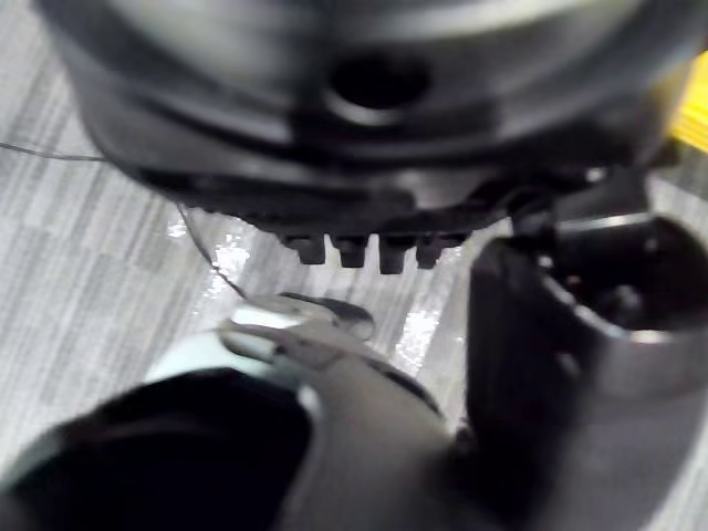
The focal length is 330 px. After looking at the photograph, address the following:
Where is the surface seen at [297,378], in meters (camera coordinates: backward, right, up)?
(-0.062, -0.014, -0.018)

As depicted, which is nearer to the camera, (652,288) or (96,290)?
(652,288)

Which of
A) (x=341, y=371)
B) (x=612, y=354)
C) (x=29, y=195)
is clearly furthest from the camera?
(x=29, y=195)

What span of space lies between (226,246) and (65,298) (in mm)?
280

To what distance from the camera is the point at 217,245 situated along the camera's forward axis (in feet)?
1.845

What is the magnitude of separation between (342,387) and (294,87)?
0.073 meters

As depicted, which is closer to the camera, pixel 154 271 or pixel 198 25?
pixel 198 25

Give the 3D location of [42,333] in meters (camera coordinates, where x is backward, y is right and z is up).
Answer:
(-0.552, -0.552, -0.085)

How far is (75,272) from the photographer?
0.549 metres

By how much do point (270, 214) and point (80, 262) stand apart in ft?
2.202

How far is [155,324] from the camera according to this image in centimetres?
56.2

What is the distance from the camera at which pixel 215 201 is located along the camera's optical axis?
6.2cm

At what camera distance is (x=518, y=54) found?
0.038 meters

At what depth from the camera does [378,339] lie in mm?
585

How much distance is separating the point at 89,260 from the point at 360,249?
639mm

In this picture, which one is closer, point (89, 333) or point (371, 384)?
point (371, 384)

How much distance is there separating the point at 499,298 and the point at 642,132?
2.7 cm

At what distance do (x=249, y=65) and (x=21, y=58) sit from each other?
818 mm

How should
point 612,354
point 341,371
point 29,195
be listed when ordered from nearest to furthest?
1. point 612,354
2. point 341,371
3. point 29,195

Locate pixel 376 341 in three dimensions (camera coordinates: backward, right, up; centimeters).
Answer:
(-58.5, 1.4, -10.3)

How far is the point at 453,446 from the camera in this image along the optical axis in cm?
7.0

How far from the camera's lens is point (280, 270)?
0.569 m

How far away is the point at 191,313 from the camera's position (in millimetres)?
564
